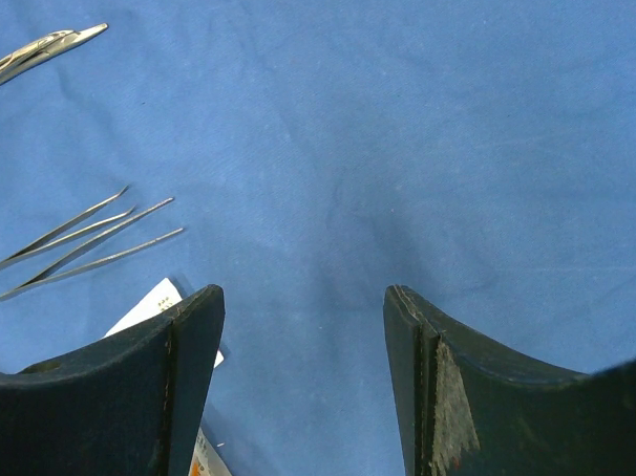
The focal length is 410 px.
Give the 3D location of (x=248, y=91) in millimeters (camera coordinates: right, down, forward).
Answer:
(-41, -85, 242)

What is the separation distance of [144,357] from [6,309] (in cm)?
25.2

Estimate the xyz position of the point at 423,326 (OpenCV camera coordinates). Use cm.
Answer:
(2.6, 2.2, 9.9)

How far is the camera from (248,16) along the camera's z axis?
244 millimetres

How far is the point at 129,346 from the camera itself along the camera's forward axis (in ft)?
0.281

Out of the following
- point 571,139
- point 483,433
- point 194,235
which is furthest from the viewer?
point 194,235

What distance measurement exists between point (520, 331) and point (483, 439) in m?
0.169

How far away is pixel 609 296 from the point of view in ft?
0.669

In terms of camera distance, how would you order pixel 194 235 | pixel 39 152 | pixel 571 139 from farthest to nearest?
pixel 39 152 → pixel 194 235 → pixel 571 139

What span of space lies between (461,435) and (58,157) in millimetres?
284

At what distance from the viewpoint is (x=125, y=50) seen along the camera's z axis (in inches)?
10.15

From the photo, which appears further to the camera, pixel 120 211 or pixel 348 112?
pixel 120 211

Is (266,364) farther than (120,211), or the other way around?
(120,211)

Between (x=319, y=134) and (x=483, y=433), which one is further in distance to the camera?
(x=319, y=134)

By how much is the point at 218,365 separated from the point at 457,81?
208 mm

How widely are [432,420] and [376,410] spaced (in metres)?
0.145

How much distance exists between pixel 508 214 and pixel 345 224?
86mm

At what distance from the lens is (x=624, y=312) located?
20.2 centimetres

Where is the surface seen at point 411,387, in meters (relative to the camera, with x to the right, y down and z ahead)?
(0.025, 0.039, 0.107)

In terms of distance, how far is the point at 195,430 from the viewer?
0.114m

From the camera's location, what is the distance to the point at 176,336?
98 mm

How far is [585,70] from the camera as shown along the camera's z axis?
210 millimetres

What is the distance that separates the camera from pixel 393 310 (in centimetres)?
13.2
